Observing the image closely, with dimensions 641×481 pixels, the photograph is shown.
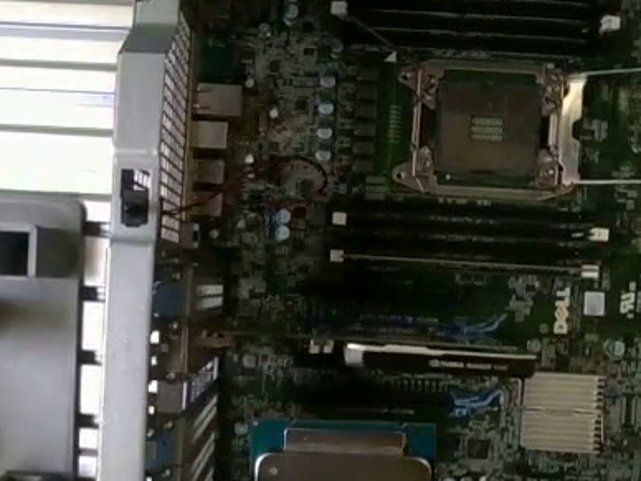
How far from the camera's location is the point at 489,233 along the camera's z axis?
37.6 cm

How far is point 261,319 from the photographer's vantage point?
1.226 ft

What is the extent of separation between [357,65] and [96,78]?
158 mm

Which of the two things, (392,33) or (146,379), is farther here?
(392,33)

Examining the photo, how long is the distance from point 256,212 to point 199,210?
34 mm

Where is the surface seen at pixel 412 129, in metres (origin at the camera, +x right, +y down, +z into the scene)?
(0.051, -0.062, 0.380)

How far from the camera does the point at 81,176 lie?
1.307 feet

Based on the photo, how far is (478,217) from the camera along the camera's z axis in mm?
378

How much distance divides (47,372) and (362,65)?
0.262m

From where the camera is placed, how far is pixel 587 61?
386mm

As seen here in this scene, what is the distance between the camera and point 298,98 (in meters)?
0.381

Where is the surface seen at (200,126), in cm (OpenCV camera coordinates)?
(-6.4, -6.0, 35.1)

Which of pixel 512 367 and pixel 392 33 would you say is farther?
pixel 392 33

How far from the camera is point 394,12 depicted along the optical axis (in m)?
0.384

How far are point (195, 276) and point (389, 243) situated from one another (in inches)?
5.23

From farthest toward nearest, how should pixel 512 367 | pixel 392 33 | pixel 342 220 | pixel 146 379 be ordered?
pixel 392 33
pixel 342 220
pixel 512 367
pixel 146 379

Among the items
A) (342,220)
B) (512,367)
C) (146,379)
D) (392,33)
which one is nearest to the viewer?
(146,379)

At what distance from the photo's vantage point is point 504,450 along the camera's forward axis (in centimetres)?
37.2

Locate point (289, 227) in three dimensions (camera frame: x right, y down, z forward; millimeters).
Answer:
(-18, -7, 376)

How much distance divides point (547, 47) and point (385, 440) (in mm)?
298

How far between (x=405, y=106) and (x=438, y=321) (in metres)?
0.123

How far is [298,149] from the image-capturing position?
37.9 centimetres
